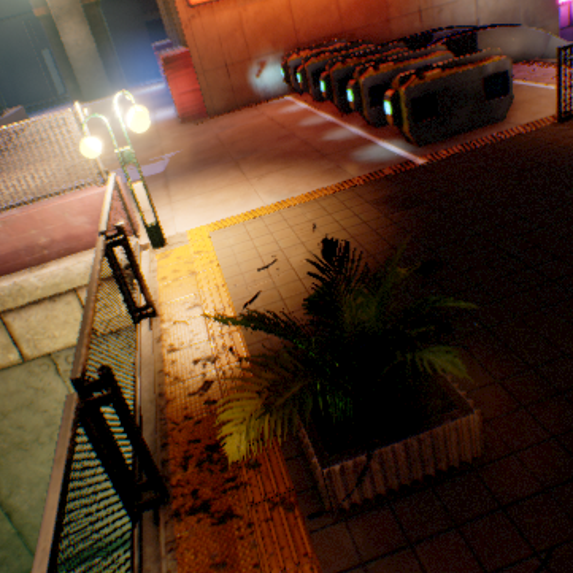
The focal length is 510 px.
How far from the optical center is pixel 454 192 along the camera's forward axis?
690 centimetres

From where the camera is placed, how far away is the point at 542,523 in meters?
3.12

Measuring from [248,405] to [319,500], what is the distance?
90 centimetres

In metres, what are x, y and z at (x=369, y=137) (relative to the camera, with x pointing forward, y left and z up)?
(9.81, -1.61, 2.98)

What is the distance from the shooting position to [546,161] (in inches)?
280

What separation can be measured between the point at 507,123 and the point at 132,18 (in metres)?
33.6

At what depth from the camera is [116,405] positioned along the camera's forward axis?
3266 millimetres

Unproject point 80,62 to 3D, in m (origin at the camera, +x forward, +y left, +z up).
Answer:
(24.65, 10.74, 11.67)

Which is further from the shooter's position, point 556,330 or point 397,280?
point 556,330

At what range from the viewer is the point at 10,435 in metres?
8.91

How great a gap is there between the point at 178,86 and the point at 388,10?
6864 millimetres

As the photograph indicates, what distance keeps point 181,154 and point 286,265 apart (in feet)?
22.7

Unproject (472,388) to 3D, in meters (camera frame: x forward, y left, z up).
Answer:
(4.03, -1.39, -0.73)

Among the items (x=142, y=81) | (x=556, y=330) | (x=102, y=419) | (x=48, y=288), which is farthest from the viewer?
(x=142, y=81)

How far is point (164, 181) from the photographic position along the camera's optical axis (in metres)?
10.3

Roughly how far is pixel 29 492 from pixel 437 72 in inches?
407

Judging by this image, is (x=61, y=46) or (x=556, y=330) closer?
(x=556, y=330)

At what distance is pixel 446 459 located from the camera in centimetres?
340

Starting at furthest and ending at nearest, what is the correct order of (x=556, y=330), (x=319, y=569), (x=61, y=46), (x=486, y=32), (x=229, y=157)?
1. (x=61, y=46)
2. (x=486, y=32)
3. (x=229, y=157)
4. (x=556, y=330)
5. (x=319, y=569)

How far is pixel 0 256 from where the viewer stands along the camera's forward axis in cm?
758

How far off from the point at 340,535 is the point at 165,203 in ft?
23.1

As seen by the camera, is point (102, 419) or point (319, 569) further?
point (102, 419)

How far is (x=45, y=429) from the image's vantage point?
29.7 feet
